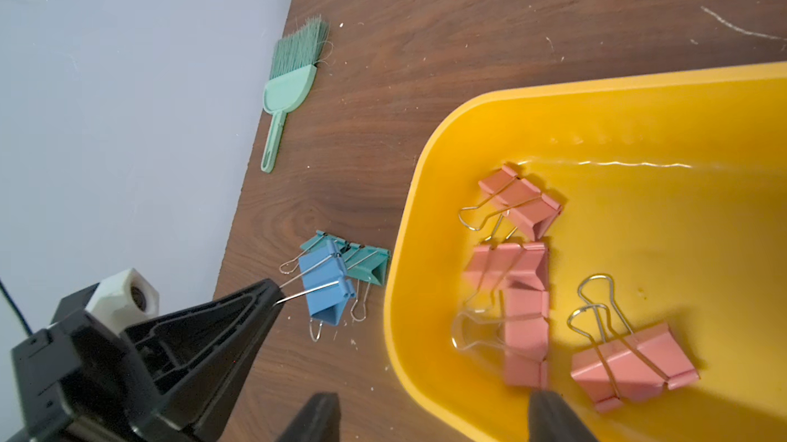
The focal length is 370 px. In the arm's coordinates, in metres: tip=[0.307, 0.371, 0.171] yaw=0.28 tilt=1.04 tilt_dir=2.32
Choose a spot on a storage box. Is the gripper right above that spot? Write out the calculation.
Storage box: at (676, 85)
Spot straight below the gripper: (585, 398)
Offset right in the image: about 0.075 m
Offset up in the image: about 0.115 m
Image right, in the arm's axes = (cos(yaw), sin(yaw)) = (cos(0.28), sin(0.28)) = (0.961, 0.276)
Image up, in the arm's axes = (-sin(yaw), cos(yaw)) = (-0.276, 0.961)
Move = offset right * image right + offset up * image up = 0.075 * (0.961, 0.276) + 0.115 * (-0.276, 0.961) = (0.040, 0.131) m
New position = tip + move = (0.307, 0.371) + (0.040, 0.131) = (0.347, 0.502) m
Distance to move = sqrt(0.040^2 + 0.131^2) = 0.137 m
Lined up (within 0.02 m)? 0.137 >= 0.02, so no
